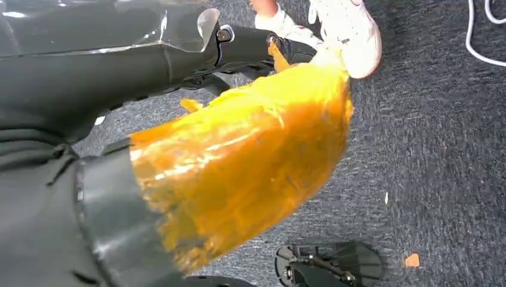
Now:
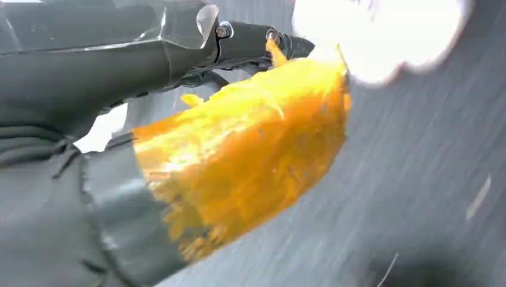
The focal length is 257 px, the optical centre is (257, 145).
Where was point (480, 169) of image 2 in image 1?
[400, 192]
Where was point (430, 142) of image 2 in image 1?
[363, 166]
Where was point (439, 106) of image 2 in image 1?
[373, 136]
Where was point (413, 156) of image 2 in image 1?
[349, 177]
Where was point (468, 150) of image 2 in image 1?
[392, 176]
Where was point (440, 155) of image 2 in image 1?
[370, 178]
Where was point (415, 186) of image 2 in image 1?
[348, 204]
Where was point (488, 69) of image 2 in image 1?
[410, 110]
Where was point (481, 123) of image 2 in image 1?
[403, 153]
